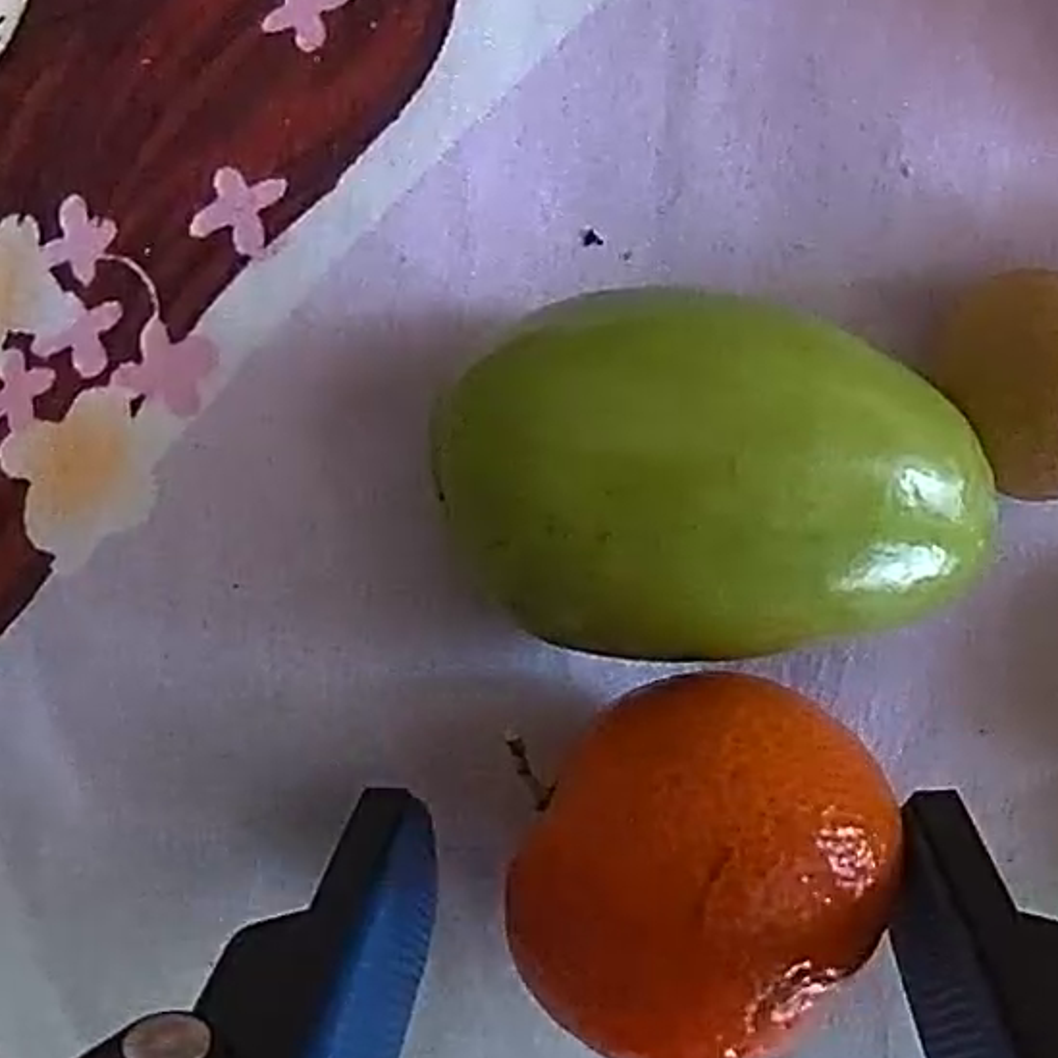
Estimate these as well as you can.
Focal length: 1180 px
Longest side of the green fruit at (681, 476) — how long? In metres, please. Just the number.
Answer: 0.05
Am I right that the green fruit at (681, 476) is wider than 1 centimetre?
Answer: yes
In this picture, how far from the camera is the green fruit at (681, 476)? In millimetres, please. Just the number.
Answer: 102
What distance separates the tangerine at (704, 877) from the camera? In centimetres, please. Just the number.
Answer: 10
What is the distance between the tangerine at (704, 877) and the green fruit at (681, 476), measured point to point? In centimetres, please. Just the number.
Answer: 4
